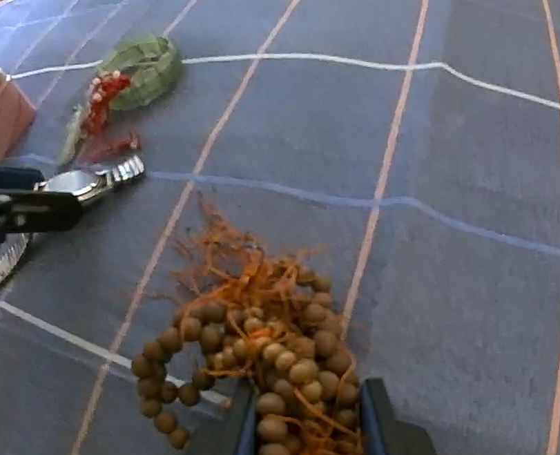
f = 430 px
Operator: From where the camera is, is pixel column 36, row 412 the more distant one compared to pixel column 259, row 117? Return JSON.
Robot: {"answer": false}
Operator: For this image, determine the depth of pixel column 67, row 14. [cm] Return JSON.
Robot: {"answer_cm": 36.7}
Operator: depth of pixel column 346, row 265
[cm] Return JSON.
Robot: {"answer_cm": 16.2}
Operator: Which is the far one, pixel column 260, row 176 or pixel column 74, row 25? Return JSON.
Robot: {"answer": "pixel column 74, row 25"}
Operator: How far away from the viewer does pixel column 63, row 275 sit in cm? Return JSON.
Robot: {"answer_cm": 19.2}
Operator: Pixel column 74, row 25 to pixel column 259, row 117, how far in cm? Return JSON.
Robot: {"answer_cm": 27.3}
